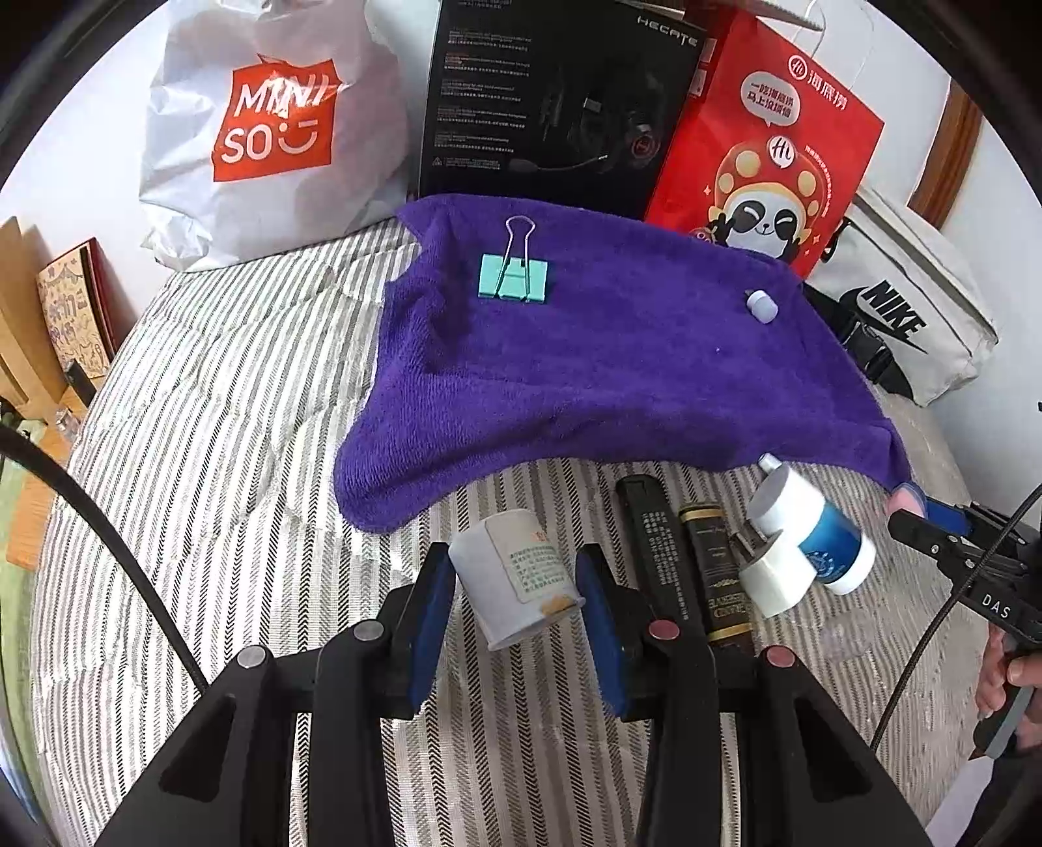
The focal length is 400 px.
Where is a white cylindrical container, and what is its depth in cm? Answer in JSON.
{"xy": [519, 586], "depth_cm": 9.6}
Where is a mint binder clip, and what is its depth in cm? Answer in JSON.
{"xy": [505, 277], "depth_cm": 23.0}
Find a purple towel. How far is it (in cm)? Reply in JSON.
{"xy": [642, 357], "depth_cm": 22.7}
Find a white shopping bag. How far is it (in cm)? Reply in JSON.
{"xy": [309, 166], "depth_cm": 18.6}
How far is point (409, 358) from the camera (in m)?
0.151
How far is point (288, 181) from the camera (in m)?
0.188
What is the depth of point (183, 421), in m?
0.159
